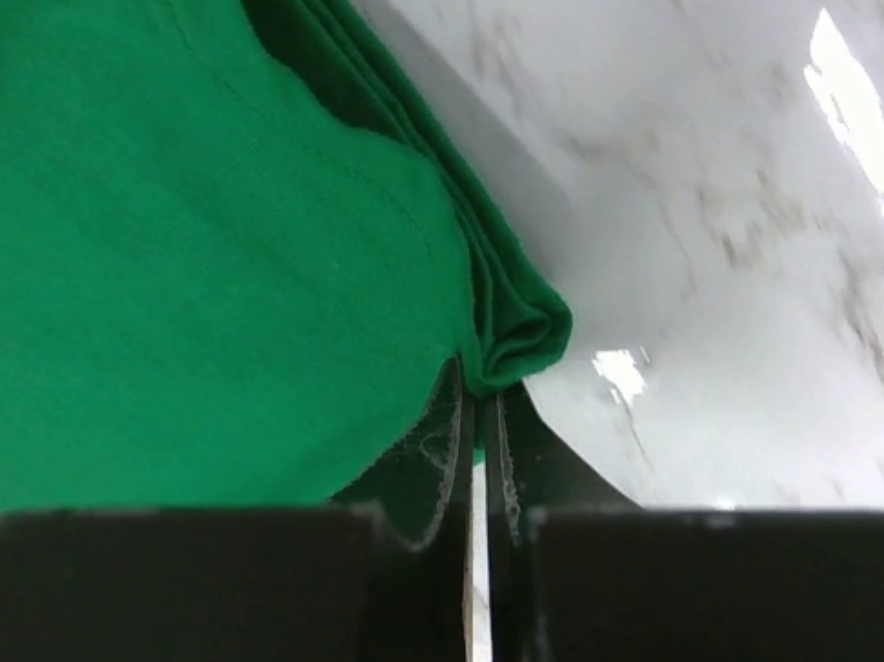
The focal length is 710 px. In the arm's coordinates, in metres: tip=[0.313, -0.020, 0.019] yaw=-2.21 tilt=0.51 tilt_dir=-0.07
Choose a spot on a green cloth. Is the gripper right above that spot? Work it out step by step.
Green cloth: pixel (210, 250)
Where the gripper would land: (487, 368)
Gap right in the image ≈ -0.061 m
Gap up in the image ≈ 0.022 m
Image right, in the arm's axes = (cos(yaw), sin(yaw)) = (cos(-2.21), sin(-2.21)) = (-0.597, -0.803)
Image up, in the arm's axes = (-sin(yaw), cos(yaw)) = (0.803, -0.597)
Move = gap right · image right + gap up · image up = -0.061 · (-0.597, -0.803) + 0.022 · (0.803, -0.597) = (0.054, 0.036) m
Target = tip + move = (0.313, -0.020) + (0.054, 0.036) = (0.367, 0.016) m
Length of the move = √(0.054² + 0.036²) = 0.065 m
Lined up (within 0.02 m)? 0.065 ≥ 0.02, so no
